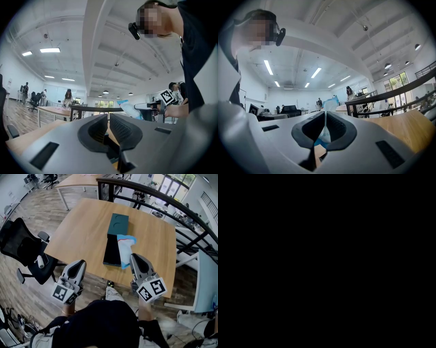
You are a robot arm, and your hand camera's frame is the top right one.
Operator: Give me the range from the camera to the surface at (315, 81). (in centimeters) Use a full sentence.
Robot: Relative to the camera, the surface at (315, 81) sits at a depth of 601.4 centimeters.
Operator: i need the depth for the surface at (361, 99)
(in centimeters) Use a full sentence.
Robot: From where the picture was taken, the surface at (361, 99) is about 72.7 centimeters away.
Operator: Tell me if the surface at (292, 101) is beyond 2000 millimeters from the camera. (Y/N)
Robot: Y.
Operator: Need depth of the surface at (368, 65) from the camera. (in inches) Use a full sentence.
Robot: The range from the camera to the surface at (368, 65) is 166.0 inches.
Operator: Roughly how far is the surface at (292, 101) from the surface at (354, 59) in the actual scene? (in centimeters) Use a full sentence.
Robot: The segment joining the surface at (292, 101) and the surface at (354, 59) has a length of 653.5 centimeters.
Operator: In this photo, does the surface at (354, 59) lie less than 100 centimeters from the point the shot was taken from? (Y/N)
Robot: N.
